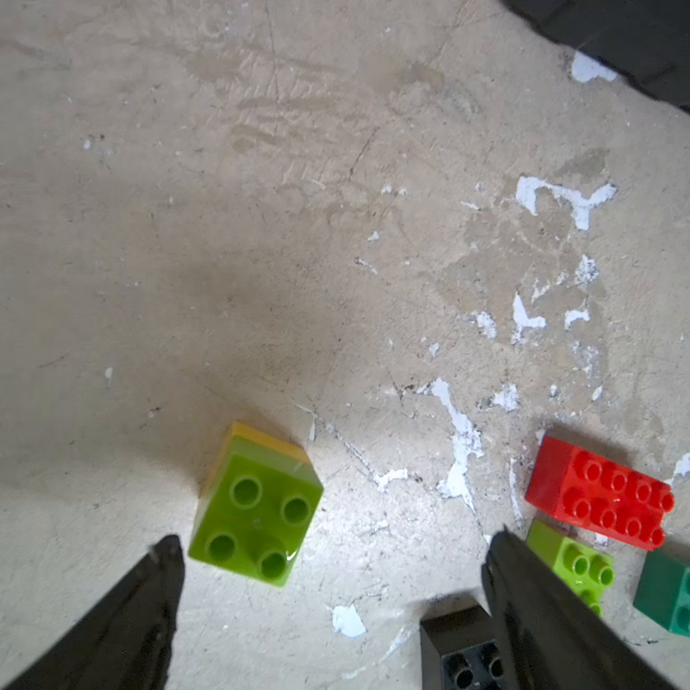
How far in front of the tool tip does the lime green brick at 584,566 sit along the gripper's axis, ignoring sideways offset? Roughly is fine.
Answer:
roughly 5 centimetres
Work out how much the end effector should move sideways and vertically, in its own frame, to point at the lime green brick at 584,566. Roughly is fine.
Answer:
11 centimetres right / 7 centimetres down
